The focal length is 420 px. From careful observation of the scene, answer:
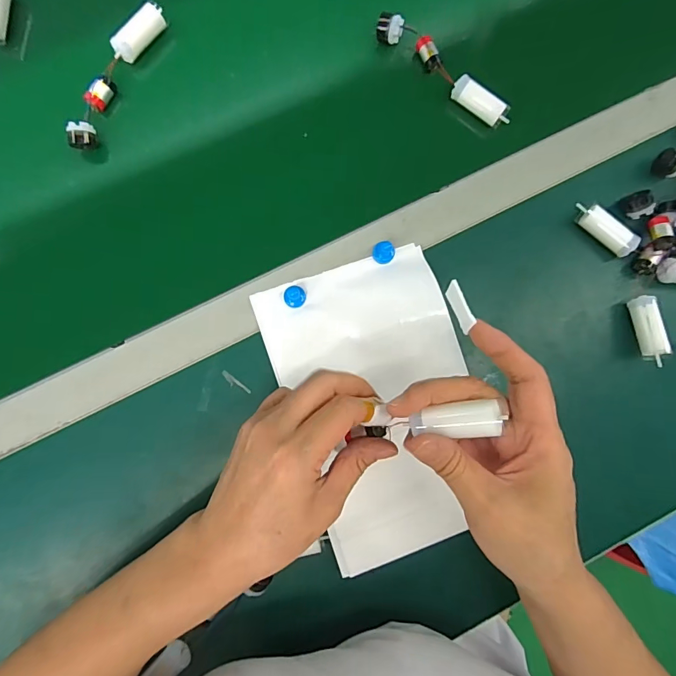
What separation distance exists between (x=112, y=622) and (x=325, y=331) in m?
0.239

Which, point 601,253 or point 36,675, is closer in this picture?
point 36,675

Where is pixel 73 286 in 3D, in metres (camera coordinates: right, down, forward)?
(-0.289, -0.056, 0.460)

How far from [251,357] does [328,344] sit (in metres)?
0.065

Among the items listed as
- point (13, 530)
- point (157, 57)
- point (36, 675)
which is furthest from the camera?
point (157, 57)

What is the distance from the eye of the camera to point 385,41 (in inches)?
15.11

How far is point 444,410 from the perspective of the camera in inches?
9.50

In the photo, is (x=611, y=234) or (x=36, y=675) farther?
(x=611, y=234)

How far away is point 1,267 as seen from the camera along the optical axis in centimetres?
43.2

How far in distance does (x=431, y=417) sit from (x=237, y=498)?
0.387 feet

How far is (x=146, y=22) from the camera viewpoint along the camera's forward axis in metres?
0.365

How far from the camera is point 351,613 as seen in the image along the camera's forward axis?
0.366m

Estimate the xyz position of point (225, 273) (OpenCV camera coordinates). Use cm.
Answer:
(-13.1, -7.5, 48.9)

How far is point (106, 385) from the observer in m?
0.350

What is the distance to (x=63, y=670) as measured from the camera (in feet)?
0.774

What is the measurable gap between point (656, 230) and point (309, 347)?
311 millimetres

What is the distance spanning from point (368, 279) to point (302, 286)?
0.058m

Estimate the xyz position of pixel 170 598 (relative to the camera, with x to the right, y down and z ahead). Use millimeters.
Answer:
(-93, 144, 233)

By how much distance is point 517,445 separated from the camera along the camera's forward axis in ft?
0.759

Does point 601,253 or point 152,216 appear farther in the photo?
point 152,216

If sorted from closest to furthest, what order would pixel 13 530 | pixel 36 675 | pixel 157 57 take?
pixel 36 675 < pixel 13 530 < pixel 157 57

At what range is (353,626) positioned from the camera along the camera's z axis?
367 millimetres

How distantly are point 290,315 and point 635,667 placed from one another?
0.326 meters
